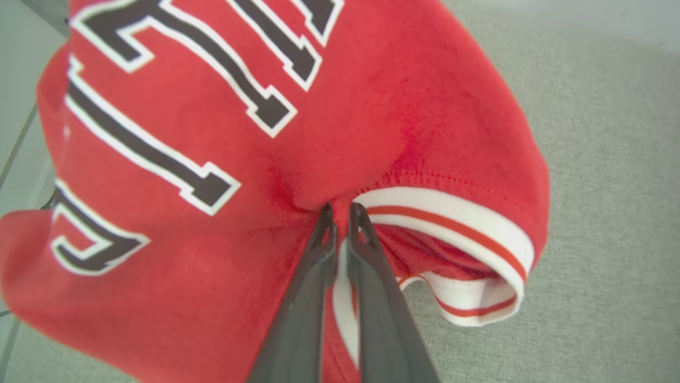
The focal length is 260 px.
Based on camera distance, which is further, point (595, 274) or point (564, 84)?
point (564, 84)

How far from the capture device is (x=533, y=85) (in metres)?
0.162

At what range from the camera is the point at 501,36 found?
17.6 centimetres

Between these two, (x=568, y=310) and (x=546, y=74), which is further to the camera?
(x=546, y=74)

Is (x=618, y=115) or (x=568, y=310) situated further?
(x=618, y=115)

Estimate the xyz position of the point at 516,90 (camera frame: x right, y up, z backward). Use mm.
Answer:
(114, 59, -161)

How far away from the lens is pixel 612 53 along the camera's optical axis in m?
0.171

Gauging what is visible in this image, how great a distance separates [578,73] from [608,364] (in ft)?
0.566

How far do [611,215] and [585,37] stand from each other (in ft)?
0.431

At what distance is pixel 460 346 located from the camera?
5.00 inches

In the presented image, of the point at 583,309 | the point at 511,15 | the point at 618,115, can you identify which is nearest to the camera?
the point at 583,309

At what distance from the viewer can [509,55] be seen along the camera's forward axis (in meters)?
0.170

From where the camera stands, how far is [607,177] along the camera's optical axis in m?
0.143

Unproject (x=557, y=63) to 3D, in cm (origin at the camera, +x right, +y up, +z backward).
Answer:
(14.7, 8.0, -16.7)

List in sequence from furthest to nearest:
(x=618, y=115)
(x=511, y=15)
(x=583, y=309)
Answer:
(x=511, y=15)
(x=618, y=115)
(x=583, y=309)

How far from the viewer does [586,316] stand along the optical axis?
0.126 meters

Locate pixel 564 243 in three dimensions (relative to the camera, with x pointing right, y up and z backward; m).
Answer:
(0.123, -0.032, -0.135)

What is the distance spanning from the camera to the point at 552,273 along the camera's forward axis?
0.132 m

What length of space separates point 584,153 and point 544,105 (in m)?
0.037

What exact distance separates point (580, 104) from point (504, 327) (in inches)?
5.67

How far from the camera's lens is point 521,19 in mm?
182

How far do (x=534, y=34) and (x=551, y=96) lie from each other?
0.174 ft

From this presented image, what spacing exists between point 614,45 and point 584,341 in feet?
0.659
